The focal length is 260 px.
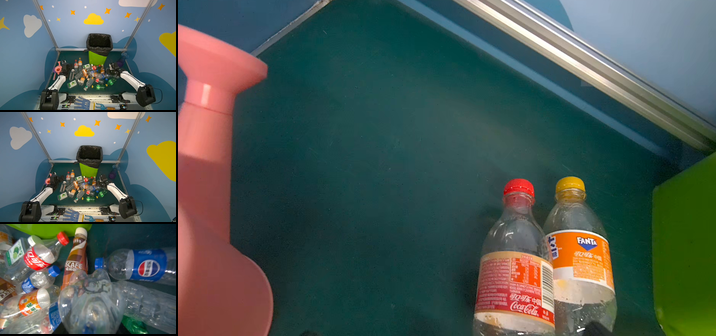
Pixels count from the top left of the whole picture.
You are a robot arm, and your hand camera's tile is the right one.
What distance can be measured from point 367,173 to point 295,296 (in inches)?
4.45

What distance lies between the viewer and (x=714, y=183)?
30.8cm

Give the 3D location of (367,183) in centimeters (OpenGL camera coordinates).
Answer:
(-7.7, -1.5, -24.7)

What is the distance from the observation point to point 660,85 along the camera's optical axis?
0.374 metres

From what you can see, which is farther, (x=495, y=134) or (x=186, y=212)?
(x=495, y=134)

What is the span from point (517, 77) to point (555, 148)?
12.5cm

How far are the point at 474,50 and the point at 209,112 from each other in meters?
0.348

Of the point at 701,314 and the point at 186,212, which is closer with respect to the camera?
the point at 186,212

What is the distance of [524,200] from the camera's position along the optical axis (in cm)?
24.4

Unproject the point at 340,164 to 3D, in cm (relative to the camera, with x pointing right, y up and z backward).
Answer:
(-10.3, 0.2, -24.7)

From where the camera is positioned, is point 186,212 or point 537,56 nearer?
point 186,212

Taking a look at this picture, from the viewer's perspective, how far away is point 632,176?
0.390 metres

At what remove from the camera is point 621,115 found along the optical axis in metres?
0.410

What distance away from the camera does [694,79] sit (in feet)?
1.172

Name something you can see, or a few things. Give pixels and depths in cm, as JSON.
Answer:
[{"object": "coke bottle", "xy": [515, 288], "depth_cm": 18.3}, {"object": "fanta bottle", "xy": [580, 261], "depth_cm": 21.7}]

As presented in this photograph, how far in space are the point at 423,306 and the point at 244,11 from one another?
13.77 inches

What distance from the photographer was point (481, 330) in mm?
181

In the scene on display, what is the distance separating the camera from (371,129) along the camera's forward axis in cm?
27.8
